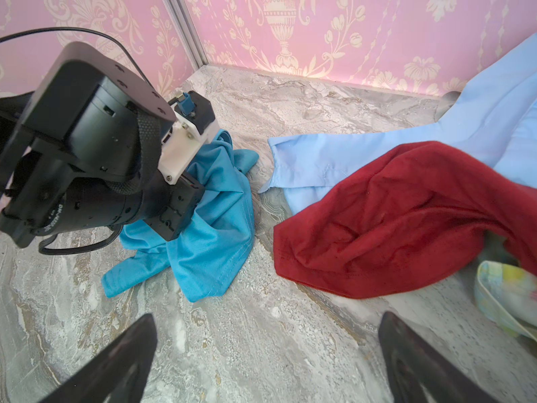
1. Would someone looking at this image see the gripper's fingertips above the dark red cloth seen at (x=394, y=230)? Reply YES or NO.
NO.
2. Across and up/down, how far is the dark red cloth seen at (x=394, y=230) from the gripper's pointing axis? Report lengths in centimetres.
Move 12.8 centimetres right and 3.9 centimetres down.
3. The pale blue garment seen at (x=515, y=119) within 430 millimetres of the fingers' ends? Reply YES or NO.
YES
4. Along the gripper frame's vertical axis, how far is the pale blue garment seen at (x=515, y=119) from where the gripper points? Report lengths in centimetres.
It's 5.0 centimetres up.
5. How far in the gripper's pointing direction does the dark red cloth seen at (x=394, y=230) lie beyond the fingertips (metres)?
Around 0.119 metres forward.
